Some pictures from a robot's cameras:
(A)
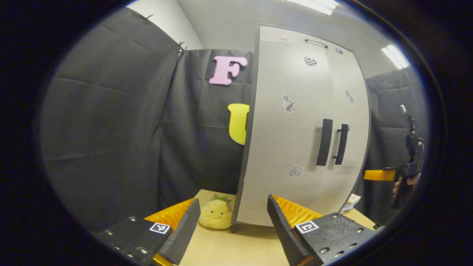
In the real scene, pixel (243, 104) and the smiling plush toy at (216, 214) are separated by 868 mm, point to point.
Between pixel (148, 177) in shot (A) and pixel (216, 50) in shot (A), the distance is 1423 mm.
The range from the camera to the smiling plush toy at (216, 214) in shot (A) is 556 mm.
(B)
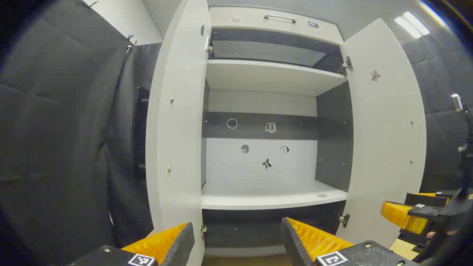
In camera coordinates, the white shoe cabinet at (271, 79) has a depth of 558 mm.
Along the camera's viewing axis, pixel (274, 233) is 512 mm out.
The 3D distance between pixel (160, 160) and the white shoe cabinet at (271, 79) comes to 506 mm.
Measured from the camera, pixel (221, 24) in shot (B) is 466 mm away.
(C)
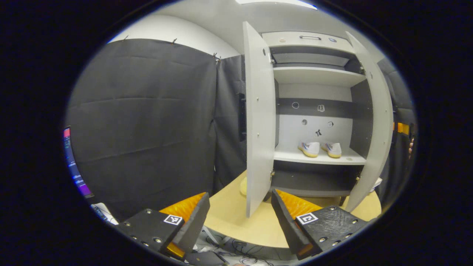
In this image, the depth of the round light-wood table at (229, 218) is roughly 490 mm.
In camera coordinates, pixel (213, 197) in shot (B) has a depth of 438 mm.
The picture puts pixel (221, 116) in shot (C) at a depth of 1271 mm.
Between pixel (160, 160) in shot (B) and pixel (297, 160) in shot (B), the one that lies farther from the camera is pixel (297, 160) in shot (B).
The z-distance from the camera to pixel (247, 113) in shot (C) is 286 mm.
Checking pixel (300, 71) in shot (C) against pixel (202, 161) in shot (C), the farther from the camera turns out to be pixel (202, 161) in shot (C).
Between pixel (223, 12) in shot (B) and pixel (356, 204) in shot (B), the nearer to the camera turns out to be pixel (356, 204) in shot (B).
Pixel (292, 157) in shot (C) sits 526 mm from the camera.
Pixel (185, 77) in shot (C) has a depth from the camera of 903 mm.
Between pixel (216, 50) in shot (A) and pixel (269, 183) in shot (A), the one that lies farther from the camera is pixel (216, 50) in shot (A).
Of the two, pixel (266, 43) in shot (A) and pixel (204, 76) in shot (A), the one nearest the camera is pixel (266, 43) in shot (A).
